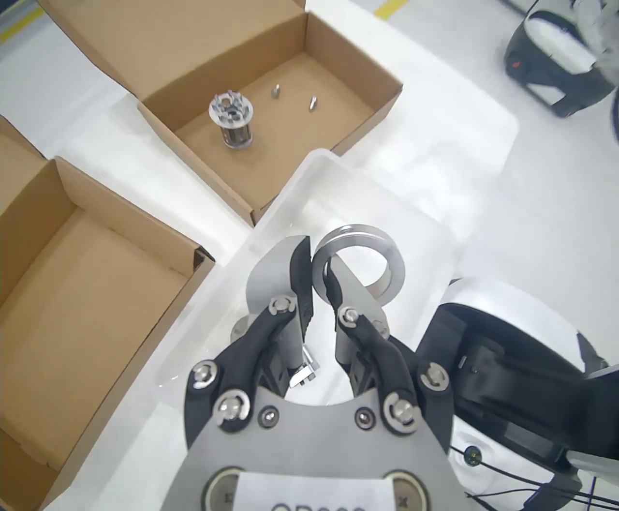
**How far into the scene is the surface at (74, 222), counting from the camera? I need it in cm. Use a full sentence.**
In this image, the depth of the surface at (74, 222) is roughly 29.7 centimeters.

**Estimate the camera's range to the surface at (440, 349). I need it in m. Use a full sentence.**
From the viewpoint of this photo, the surface at (440, 349) is 0.690 meters away.

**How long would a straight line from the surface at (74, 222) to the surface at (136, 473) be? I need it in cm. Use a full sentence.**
The distance from the surface at (74, 222) to the surface at (136, 473) is 33.1 centimeters.

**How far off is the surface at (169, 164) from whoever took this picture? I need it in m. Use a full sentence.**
Measured from the camera, the surface at (169, 164) is 0.336 meters away.

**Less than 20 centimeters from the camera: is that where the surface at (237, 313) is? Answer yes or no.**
no

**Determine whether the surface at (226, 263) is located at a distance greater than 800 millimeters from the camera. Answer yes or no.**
no

